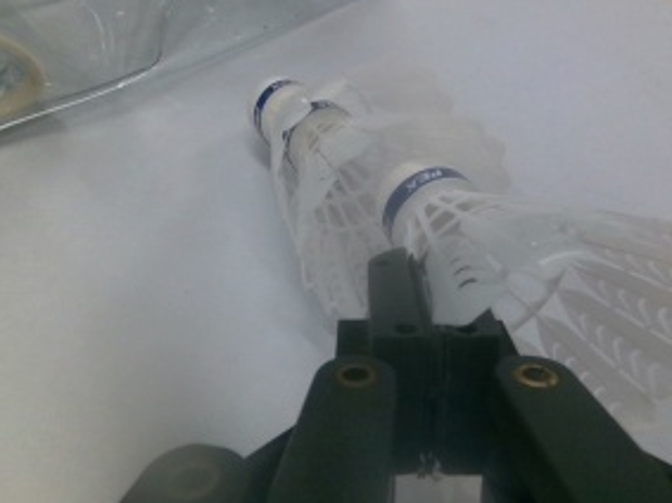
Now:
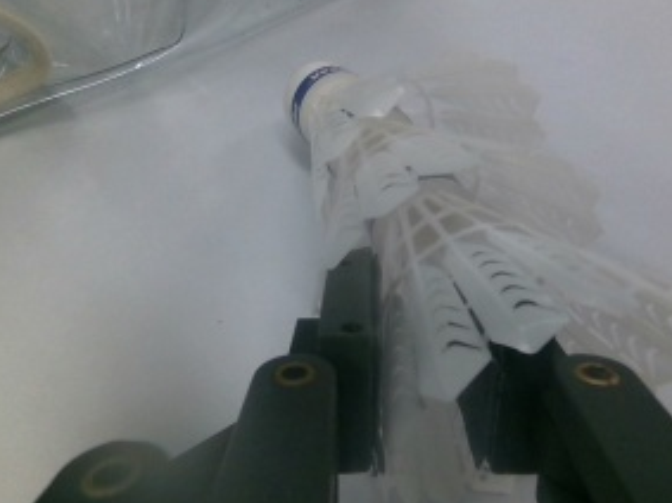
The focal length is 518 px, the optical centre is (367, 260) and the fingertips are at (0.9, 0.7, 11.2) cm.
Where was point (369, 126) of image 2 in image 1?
[313, 127]
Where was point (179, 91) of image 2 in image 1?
[156, 106]
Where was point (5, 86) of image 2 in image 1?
[5, 103]
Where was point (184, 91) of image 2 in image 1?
[160, 106]
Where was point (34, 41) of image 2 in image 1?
[31, 65]
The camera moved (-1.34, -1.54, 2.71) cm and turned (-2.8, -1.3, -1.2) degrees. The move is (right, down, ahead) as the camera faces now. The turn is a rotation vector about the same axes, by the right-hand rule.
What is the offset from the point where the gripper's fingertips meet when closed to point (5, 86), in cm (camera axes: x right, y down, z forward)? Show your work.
Match in image 1: (5, 103)
Lens distortion: small
With the camera's turn undone = (5, 103) rotated by (2.8, 1.3, 1.2) degrees = (20, 70)
Parallax in y = 70 - 86 = -16 px
Pixels from centre = 70 - 260 = -190 px
Depth = (focal length * move down - pixels from centre * move ahead) / parallax = (518 * (-1.54) - (-190) * 2.71) / (-16) = (-797.72 - (-514.9)) / (-16) = -282.82 / (-16) = 17.7 cm
Right of the camera = (x - centre x) * depth / focal length = (5 - 367) * 17.7 / 518 = -12.4 cm
Down from the camera = (y - centre y) * depth / focal length = (86 - 260) * 17.7 / 518 = -5.9 cm
From the fingertips = (right, down, depth) - fingertips = (-12.4, -5.9, 17.7) - (0.9, 0.7, 11.2) = (-13.3, -6.6, 6.5) cm
Between the fingers? no
